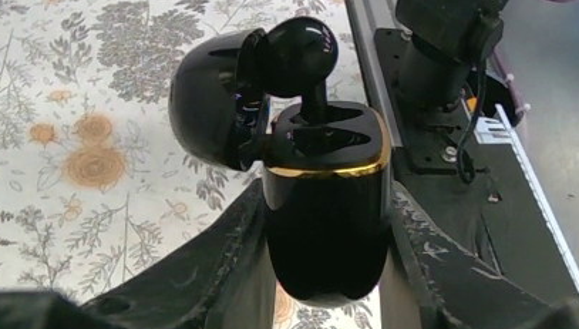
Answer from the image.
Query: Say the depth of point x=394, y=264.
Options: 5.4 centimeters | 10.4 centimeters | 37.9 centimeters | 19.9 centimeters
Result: 10.4 centimeters
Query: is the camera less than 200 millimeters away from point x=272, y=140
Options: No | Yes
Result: Yes
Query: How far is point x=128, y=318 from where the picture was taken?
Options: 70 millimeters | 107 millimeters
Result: 70 millimeters
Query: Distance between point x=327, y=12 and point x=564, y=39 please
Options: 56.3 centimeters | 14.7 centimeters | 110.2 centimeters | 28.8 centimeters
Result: 28.8 centimeters
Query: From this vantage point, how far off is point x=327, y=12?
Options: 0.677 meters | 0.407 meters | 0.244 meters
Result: 0.677 meters
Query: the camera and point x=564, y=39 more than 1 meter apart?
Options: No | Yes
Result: No
